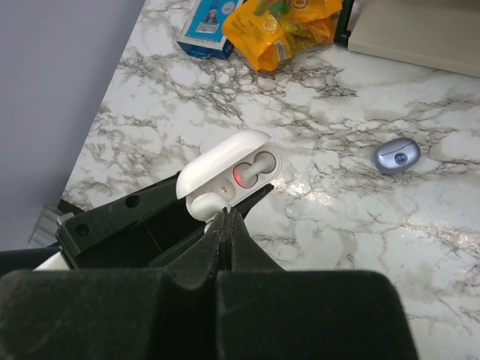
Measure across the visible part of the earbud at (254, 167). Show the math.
True size ≈ 2.7 cm
Edges: (237, 181), (271, 155)
Size in pixels = √((271 − 237)² + (181 − 155)²) = 43 px
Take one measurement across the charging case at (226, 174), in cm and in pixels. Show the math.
True size ≈ 6.1 cm
Edges: (186, 199), (271, 147)
Size in pixels = √((271 − 186)² + (199 − 147)²) = 100 px
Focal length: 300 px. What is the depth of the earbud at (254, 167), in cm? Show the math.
Distance from the camera = focal length × true size / size in pixels = 300 × 2.7 / 43 = 18.8 cm
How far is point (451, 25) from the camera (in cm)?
43.5
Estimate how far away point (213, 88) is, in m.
0.589
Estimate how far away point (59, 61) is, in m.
0.616
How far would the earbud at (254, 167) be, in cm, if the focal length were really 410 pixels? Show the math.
Distance from the camera = focal length × true size / size in pixels = 410 × 2.7 / 43 = 25.7 cm
